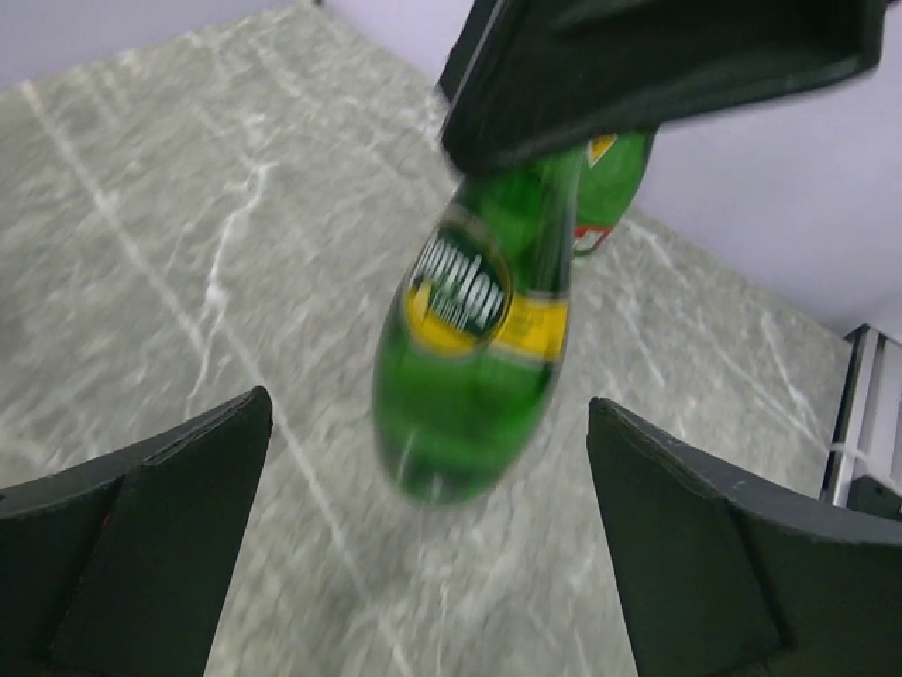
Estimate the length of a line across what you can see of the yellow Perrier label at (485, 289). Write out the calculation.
True size ≈ 3.3 cm
Edges: (483, 349), (488, 235)
Size in the image = sqrt((488 - 483)^2 + (349 - 235)^2) = 114 px
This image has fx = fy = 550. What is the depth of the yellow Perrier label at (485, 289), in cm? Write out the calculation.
Depth = focal length * true size / size in the image = 550 * 3.3 / 114 = 15.9 cm
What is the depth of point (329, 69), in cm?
57.1
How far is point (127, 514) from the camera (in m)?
0.085
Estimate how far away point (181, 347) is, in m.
0.353
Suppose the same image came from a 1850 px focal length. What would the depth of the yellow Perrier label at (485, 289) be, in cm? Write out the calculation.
Depth = focal length * true size / size in the image = 1850 * 3.3 / 114 = 53.6 cm
